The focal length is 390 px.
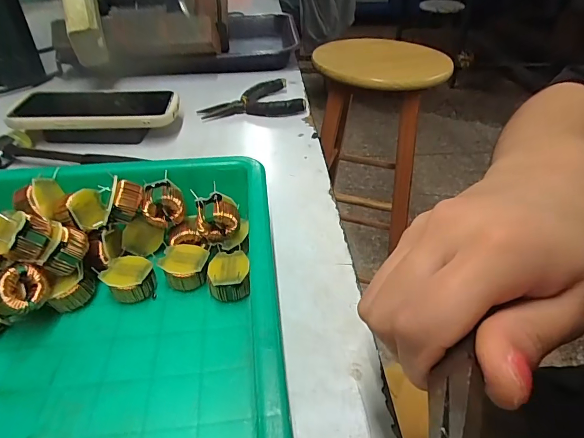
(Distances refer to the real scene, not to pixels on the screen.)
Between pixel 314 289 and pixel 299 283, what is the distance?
12 mm

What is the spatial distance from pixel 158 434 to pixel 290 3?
203.4 centimetres

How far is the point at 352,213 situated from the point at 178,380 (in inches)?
41.23

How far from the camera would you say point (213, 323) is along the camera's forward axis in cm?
23.6

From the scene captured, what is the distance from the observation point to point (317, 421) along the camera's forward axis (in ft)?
0.629

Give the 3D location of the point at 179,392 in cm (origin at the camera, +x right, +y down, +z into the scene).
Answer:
(-5.9, 9.1, 20.4)

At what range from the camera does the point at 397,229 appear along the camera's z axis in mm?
894

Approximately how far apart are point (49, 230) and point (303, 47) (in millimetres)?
2122

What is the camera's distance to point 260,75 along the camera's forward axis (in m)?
0.600

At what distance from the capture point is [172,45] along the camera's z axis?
1.809ft

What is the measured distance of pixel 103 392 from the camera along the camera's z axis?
0.664 feet

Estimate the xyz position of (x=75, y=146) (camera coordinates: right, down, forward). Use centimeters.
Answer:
(-23.4, -7.8, 41.8)

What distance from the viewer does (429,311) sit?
0.401 feet

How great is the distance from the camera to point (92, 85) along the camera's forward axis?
571 mm

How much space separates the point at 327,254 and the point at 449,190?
152.7cm

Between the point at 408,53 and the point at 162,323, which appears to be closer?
the point at 162,323

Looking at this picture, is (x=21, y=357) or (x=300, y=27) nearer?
(x=21, y=357)

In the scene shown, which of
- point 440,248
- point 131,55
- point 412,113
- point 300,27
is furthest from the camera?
point 300,27

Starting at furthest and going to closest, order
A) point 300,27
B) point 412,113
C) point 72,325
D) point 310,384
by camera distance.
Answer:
1. point 300,27
2. point 412,113
3. point 72,325
4. point 310,384

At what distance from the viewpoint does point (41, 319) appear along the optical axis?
23.8 centimetres

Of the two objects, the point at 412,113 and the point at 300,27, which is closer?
the point at 412,113

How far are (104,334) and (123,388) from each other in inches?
1.55

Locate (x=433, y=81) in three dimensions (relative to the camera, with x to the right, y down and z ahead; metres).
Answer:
(0.262, -0.256, 0.718)
